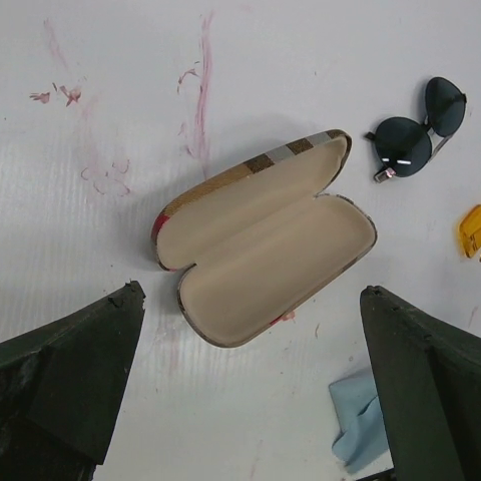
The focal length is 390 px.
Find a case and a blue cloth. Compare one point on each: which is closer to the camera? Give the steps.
Case: pixel (258, 234), depth ~ 29.1 cm
Blue cloth: pixel (362, 441), depth ~ 36.4 cm
Depths: 29.1 < 36.4
Closer to the camera: case
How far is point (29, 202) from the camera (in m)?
0.212
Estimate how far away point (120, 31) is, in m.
0.233
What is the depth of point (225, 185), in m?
0.223
